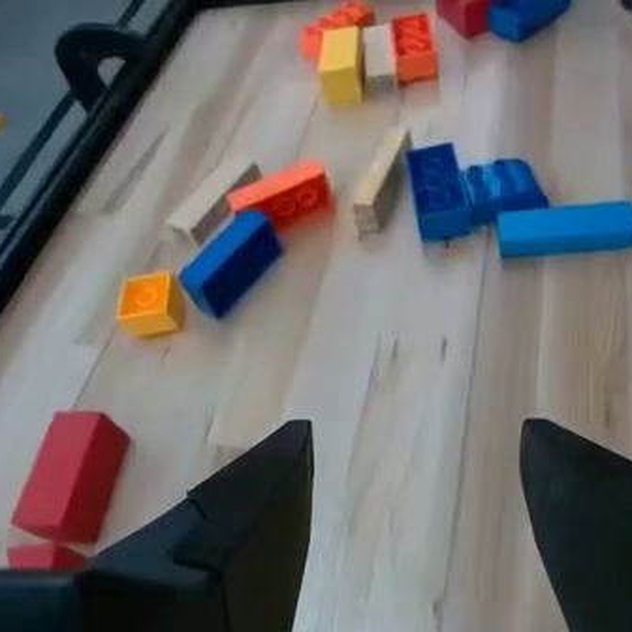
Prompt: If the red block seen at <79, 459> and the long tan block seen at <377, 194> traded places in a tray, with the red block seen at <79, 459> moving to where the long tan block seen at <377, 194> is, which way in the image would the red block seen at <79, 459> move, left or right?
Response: Right.

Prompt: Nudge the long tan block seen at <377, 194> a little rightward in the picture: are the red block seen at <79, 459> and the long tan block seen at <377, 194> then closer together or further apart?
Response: Further apart.

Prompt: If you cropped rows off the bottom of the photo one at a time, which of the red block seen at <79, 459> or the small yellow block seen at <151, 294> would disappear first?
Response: The red block.

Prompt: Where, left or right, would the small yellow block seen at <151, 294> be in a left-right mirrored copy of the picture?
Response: Right.

